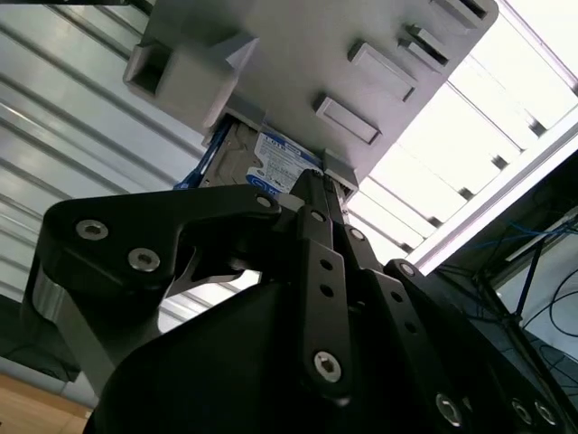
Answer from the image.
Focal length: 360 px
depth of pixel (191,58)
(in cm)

Somewhere near 15.0 cm.

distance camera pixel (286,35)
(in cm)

It's 26.8 cm away.

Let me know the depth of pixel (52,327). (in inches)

Depth: 3.2 in.

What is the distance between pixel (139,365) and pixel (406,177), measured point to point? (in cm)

Estimated: 31.2 cm.

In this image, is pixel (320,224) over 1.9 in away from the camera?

Yep

